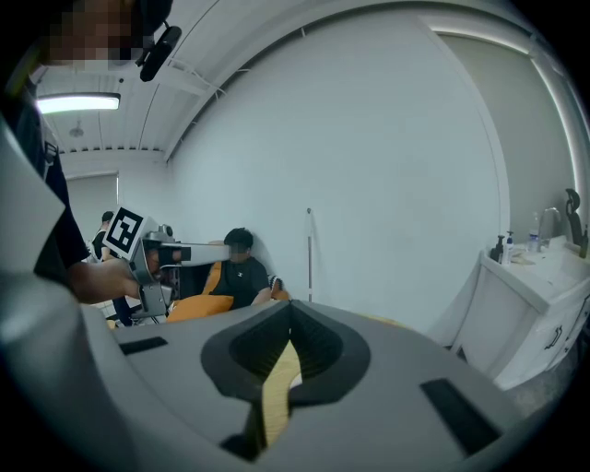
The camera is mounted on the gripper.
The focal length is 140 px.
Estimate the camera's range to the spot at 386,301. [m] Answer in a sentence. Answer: The spot at 386,301 appears at a camera distance of 0.679 meters.
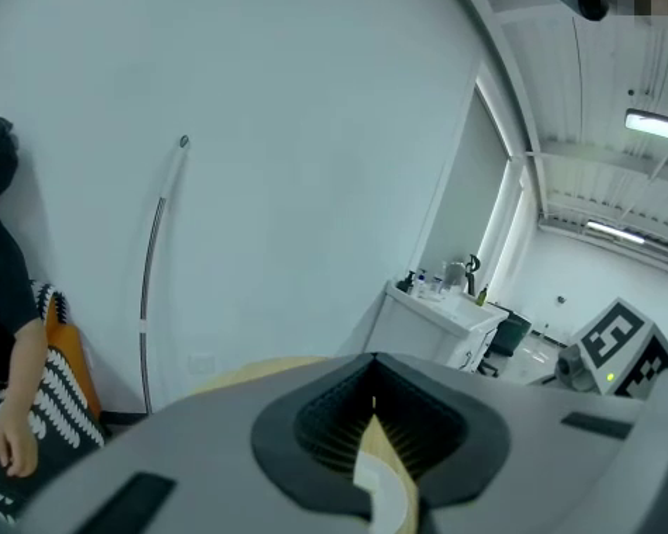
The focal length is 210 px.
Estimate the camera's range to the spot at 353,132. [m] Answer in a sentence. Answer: The spot at 353,132 appears at a camera distance of 0.697 meters.
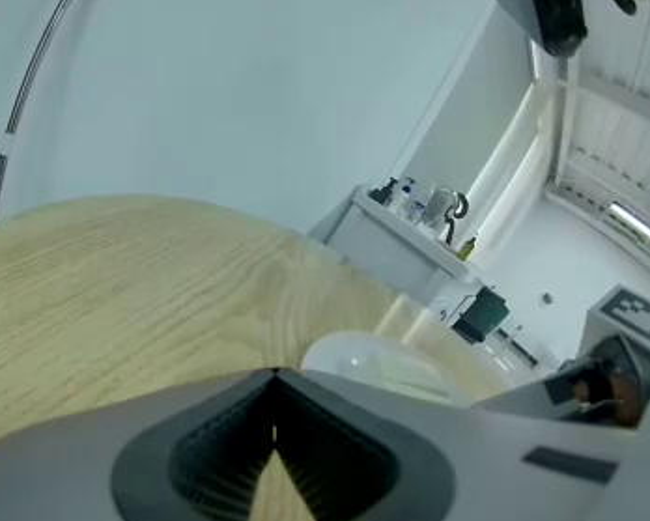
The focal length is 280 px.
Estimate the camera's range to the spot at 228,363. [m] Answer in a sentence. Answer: The spot at 228,363 appears at a camera distance of 0.157 meters.
